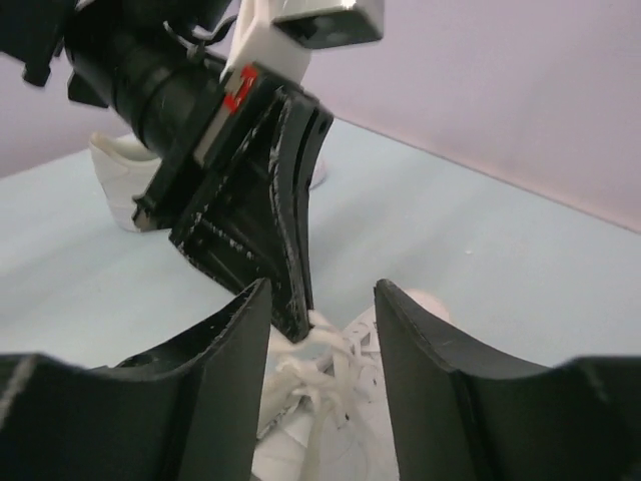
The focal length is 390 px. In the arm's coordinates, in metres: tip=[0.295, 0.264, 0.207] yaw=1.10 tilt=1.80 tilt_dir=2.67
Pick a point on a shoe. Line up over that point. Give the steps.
Shoe: pixel (331, 431)
Spot straight below the gripper: (325, 402)
Gap right in the picture ≈ 0.003 m
Gap up in the picture ≈ -0.011 m
Picture right, in the arm's axes = (cos(yaw), sin(yaw)) = (cos(1.10), sin(1.10)) = (0.454, 0.891)
Picture up, in the arm's axes = (-sin(yaw), cos(yaw)) = (-0.891, 0.454)
Move = gap right × picture right + gap up × picture up = 0.003 × (0.454, 0.891) + (-0.011) × (-0.891, 0.454) = (0.011, -0.002) m
Target = tip + move = (0.295, 0.264) + (0.011, -0.002) = (0.306, 0.262) m
Length of the move = √(0.011² + (-0.002)²) = 0.011 m
Lined up before moving (within 0.02 m)? 0.011 < 0.02, so yes
